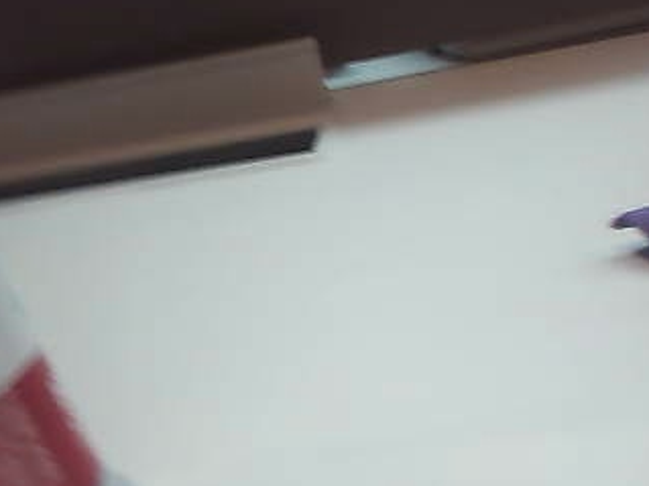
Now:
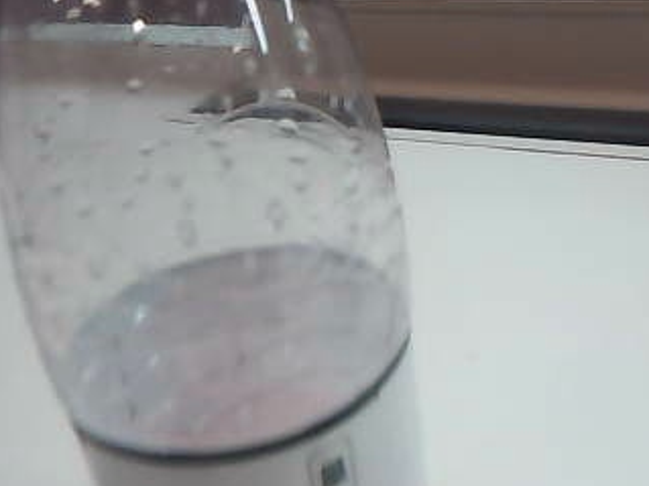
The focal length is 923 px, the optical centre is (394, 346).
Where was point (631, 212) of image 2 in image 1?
[241, 209]
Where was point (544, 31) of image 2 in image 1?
[155, 100]
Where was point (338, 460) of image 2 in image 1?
out of view
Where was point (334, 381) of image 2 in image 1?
out of view
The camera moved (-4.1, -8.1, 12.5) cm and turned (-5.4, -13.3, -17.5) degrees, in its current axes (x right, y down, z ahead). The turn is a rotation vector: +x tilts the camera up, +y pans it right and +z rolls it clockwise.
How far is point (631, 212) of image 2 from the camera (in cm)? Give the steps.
Same point in image 1: (241, 209)
Lens distortion: small
With the camera's turn undone = (241, 209) rotated by (5.4, 13.3, 17.5) degrees = (515, 113)
Disparity in x = 515 - 631 = -116 px
Pixels from centre = 515 - 394 = 121 px
Depth = (focal length × move right - pixels from centre × move ahead) / disparity = (923 × (-4.1) - 121 × 12.5) / (-116) = (-3784.3 - 1512.5) / (-116) = -5296.8 / (-116) = 45.7 cm
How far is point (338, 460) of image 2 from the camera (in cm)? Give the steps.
Same point in image 1: out of view, so can't triangulate
Depth ≈ 15.0 cm
